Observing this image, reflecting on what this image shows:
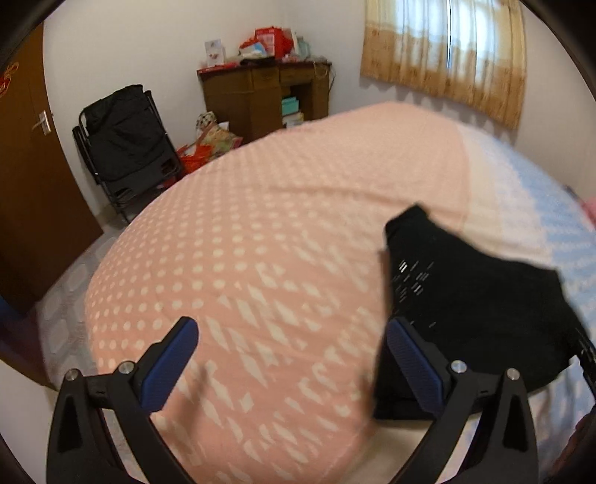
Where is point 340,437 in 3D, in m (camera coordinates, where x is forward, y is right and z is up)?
(0.095, 0.028, -0.103)

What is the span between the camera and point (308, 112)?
1.83m

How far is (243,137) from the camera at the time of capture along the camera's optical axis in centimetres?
148.7

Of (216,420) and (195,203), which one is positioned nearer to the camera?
(216,420)

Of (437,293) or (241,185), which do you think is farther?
(241,185)

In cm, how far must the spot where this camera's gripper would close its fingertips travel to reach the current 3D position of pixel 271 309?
2.4

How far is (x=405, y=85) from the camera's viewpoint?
1378 millimetres

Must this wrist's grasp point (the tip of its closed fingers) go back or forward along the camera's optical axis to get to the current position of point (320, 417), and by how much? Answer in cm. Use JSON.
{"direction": "back", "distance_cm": 2.6}

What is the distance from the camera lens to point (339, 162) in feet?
1.00

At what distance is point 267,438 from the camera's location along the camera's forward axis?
95mm

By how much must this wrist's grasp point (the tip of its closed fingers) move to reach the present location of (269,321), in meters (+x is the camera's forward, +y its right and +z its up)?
(0.015, -0.014, -0.009)

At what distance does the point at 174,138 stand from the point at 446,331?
1907 millimetres

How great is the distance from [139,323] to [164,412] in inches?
2.86

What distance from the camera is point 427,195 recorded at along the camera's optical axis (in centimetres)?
26.6

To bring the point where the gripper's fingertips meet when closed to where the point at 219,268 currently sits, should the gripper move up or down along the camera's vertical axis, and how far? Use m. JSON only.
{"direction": "up", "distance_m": 0.023}

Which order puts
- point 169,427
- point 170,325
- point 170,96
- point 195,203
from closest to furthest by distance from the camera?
1. point 169,427
2. point 170,325
3. point 195,203
4. point 170,96

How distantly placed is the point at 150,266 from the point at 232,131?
1664 millimetres

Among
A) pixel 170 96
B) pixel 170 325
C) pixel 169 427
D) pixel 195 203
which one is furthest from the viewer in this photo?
pixel 170 96

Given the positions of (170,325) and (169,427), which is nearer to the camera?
(169,427)

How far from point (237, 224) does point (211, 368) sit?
0.13 m

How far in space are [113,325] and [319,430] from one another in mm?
173

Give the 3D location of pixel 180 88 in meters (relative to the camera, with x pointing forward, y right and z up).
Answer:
(1.226, -0.827, 1.244)

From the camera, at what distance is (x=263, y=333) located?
0.14 metres

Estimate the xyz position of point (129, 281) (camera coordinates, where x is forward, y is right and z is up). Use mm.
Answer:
(171, -149, -25)

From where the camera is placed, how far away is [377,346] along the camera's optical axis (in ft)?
0.44

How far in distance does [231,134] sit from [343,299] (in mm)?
1547

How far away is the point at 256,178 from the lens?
27.1cm
